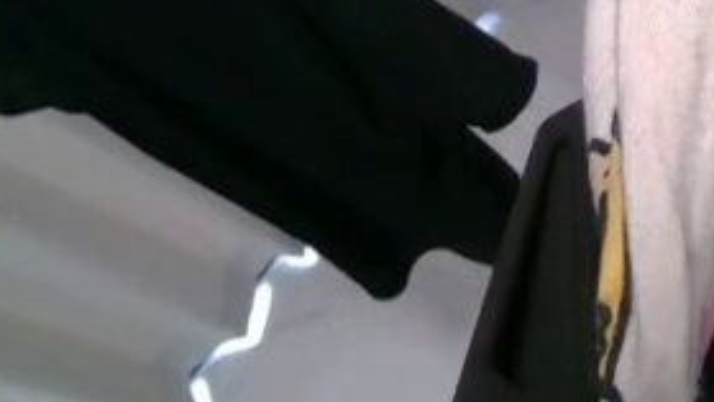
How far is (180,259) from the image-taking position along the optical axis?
4.811 ft

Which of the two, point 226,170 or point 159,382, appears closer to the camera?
point 226,170

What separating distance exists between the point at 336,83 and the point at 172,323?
3.126ft

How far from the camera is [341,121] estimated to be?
0.719m

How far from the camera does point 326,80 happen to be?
26.26 inches

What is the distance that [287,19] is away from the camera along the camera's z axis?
24.15 inches

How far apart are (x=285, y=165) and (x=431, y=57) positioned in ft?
0.859

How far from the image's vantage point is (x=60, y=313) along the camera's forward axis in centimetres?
138.1

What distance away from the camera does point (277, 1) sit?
0.600 metres

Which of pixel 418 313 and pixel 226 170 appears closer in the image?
pixel 226 170

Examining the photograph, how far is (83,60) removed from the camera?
2.401ft

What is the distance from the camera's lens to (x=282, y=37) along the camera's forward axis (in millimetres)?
632

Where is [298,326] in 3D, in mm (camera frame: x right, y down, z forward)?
(-100, 234, 1633)

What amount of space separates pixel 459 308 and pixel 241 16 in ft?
3.033

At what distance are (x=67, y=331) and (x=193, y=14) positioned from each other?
0.891 m

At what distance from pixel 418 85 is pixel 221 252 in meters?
0.925

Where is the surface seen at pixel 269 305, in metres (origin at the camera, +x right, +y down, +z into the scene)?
(-0.151, 0.195, 1.637)

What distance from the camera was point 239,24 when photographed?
636mm

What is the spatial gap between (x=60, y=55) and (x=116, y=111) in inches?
3.06

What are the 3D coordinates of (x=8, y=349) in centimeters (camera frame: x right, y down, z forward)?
(-48.9, 21.2, 134.4)
